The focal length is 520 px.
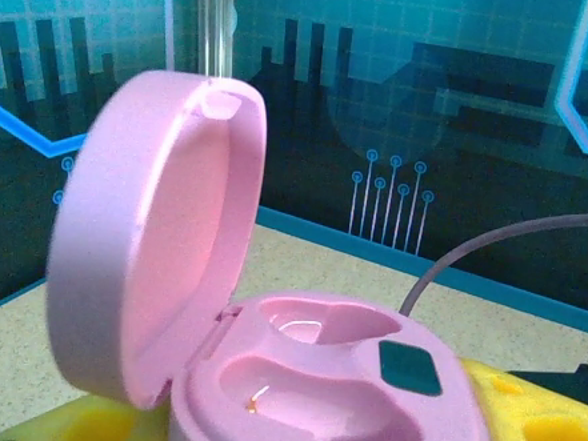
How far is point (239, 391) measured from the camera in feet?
0.211

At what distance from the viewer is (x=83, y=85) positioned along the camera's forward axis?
25.16 inches

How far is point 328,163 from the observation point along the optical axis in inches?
31.05

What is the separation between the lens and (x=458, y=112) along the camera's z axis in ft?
2.164

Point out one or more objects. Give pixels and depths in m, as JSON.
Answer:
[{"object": "pink charging case", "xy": [336, 404], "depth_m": 0.063}]

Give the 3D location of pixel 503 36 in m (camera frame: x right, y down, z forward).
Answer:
(0.251, -0.221, 0.600)

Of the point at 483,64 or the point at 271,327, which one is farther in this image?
the point at 483,64

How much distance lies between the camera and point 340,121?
0.752 meters

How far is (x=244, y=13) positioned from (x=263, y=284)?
40.2 centimetres

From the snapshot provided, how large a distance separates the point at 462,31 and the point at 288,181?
35.1cm

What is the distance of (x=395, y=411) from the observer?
0.060 meters

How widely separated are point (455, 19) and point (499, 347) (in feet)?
1.298

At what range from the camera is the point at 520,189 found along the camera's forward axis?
0.655 meters

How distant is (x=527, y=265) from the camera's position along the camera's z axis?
68.6 centimetres

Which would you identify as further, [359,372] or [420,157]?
[420,157]

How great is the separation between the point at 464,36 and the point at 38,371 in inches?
23.53

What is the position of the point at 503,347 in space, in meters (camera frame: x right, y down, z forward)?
(0.239, 0.144, 0.582)

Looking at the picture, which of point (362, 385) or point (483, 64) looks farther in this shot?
point (483, 64)
